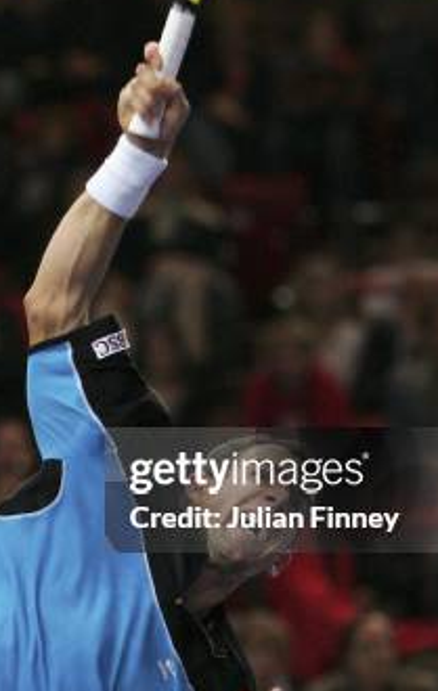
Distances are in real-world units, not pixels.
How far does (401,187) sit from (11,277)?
2605 millimetres

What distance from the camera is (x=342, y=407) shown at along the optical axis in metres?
23.5

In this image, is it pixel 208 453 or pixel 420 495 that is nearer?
pixel 208 453

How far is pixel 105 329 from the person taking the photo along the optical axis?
11.6 meters

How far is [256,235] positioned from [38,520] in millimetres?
16219

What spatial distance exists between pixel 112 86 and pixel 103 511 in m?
18.1

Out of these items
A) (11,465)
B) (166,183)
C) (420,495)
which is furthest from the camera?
(166,183)

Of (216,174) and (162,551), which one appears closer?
(162,551)

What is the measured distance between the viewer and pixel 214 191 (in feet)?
89.8

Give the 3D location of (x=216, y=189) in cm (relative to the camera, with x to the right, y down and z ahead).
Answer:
(-1, -76, 2746)

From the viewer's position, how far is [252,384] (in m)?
23.9

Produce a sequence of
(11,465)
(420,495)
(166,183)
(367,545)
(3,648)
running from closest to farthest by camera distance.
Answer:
(3,648), (367,545), (420,495), (11,465), (166,183)

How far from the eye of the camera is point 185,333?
25113mm

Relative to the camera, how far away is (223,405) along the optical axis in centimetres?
2397

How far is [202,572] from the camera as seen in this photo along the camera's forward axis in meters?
11.5

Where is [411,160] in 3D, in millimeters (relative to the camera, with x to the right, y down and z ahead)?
(994, -957, 29269)

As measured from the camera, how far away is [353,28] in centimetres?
2899

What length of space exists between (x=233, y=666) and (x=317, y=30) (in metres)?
17.0

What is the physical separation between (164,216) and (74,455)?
48.7ft

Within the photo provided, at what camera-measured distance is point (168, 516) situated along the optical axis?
1156 cm

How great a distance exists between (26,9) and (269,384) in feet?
25.6

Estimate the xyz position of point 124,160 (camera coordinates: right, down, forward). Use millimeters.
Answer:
(-192, -378, 11578)

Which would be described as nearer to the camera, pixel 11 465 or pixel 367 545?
pixel 367 545
